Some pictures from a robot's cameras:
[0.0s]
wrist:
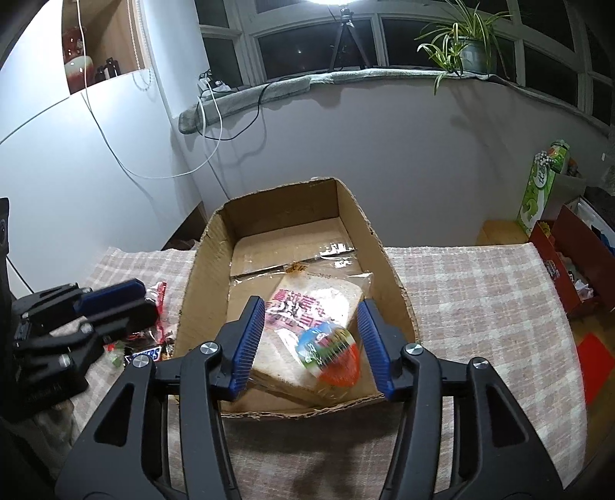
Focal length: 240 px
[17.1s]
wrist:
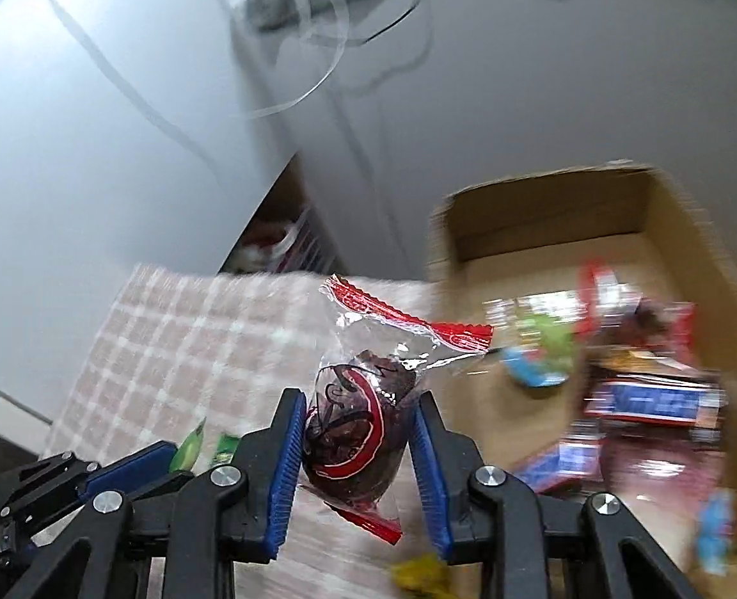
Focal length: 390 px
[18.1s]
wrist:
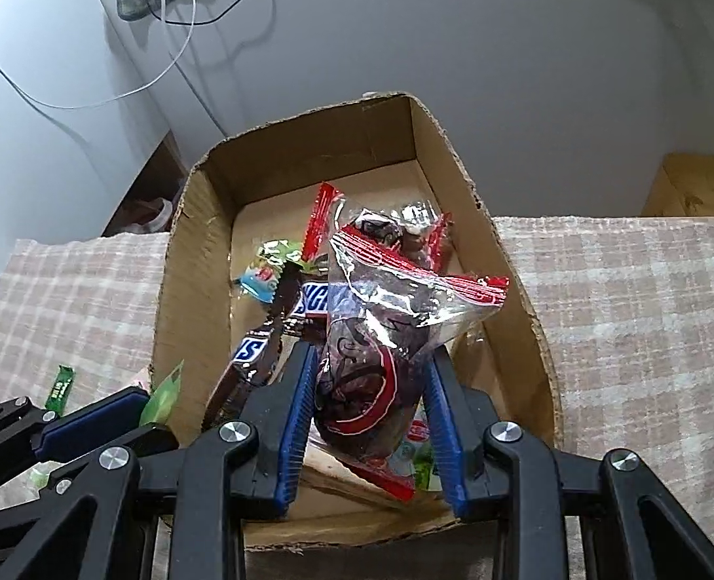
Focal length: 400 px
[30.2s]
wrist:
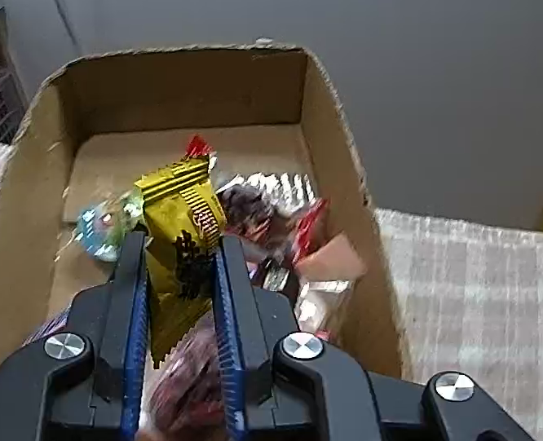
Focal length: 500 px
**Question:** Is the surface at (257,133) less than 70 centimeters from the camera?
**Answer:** yep

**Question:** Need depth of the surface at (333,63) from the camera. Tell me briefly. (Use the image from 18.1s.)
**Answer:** Roughly 53.9 centimeters.

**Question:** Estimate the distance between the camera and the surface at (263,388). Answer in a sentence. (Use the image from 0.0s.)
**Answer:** The camera is 16.1 centimeters from the surface at (263,388).

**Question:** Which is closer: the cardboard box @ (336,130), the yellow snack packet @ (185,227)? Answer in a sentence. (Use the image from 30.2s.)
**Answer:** The yellow snack packet is closer.

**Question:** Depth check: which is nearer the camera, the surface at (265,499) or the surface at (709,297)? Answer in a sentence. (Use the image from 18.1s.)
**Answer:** I'd say the surface at (265,499).

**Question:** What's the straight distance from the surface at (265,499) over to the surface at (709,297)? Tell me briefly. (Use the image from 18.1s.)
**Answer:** Looks like 26.4 centimeters.

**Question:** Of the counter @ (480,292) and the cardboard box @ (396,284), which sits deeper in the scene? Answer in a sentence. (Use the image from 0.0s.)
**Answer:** The counter, it's more distant.

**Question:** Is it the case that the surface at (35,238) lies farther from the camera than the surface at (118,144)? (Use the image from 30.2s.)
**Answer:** nope

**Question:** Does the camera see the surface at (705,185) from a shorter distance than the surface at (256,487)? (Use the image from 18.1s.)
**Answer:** nope

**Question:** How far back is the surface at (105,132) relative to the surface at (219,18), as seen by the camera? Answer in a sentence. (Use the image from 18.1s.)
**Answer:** The surface at (105,132) is 7.1 centimeters farther back.

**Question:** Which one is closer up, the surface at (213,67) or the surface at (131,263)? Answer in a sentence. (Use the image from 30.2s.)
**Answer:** The surface at (131,263) is nearer.

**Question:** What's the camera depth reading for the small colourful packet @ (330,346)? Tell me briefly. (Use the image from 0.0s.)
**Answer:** Roughly 13.2 centimeters from the viewpoint.

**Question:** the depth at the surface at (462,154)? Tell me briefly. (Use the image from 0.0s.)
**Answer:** Maybe 48.7 centimeters.

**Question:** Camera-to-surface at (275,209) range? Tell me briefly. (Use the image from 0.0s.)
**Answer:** Roughly 31.1 centimeters from the viewpoint.

